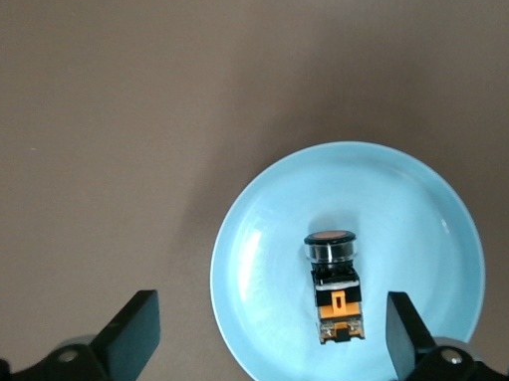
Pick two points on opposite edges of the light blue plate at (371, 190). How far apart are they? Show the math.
Physical span ≈ 18.3 cm
Edges: (225, 340), (458, 198)
Apparent span = √((458 − 225)² + (340 − 198)²) = 273 px
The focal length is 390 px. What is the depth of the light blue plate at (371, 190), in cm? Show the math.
Depth = focal length × physical span / apparent span = 390 × 18.3 / 273 = 26.1 cm
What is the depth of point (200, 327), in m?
0.275
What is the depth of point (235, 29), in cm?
27.2
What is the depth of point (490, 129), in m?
0.278
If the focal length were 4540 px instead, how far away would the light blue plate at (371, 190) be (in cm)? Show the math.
Depth = focal length × physical span / apparent span = 4540 × 18.3 / 273 = 304.3 cm
